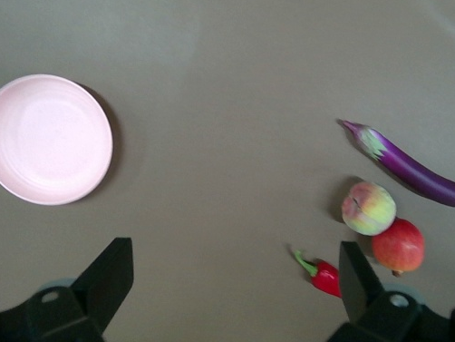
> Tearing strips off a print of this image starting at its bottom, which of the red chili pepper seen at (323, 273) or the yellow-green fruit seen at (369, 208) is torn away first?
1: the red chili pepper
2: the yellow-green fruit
1
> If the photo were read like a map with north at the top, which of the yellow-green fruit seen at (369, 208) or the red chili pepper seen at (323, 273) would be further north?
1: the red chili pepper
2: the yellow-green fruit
2
